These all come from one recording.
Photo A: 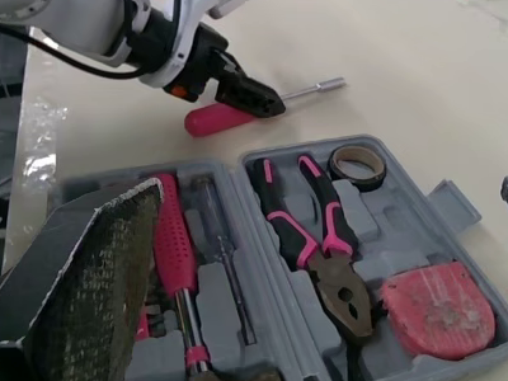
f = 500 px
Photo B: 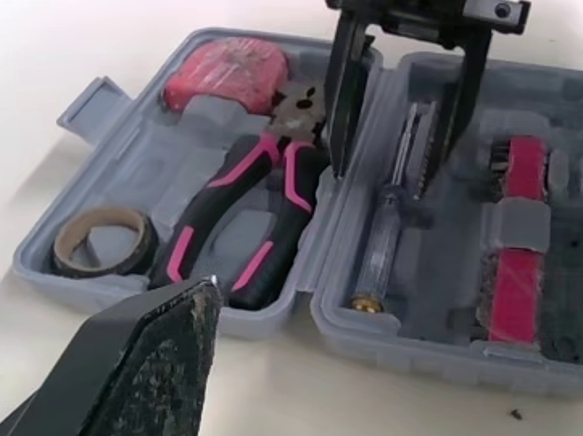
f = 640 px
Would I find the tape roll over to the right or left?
left

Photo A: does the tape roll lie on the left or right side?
right

